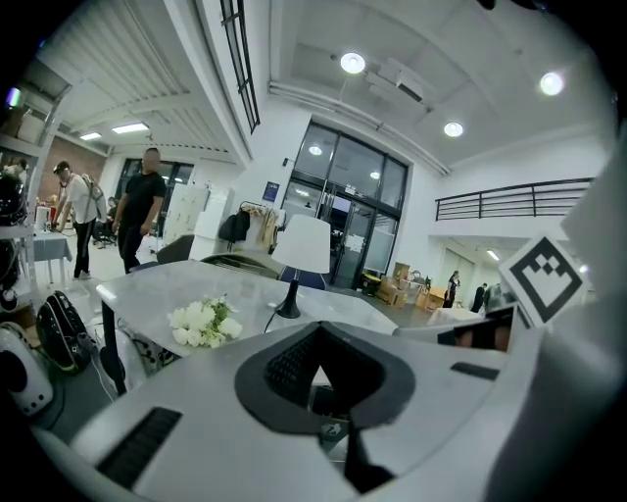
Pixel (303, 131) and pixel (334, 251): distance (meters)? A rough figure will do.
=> I get 3.3 meters.
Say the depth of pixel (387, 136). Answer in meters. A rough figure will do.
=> Looks like 3.6 meters.
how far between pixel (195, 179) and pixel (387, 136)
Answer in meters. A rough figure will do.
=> They're about 5.4 meters apart.
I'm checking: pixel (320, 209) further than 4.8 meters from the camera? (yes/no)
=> No
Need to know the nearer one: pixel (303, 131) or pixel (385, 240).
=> Pixel (303, 131) is the nearer one.
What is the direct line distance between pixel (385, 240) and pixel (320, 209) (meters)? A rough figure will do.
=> It's about 2.2 meters.
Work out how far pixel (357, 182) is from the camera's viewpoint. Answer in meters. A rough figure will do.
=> I'd estimate 3.9 meters.
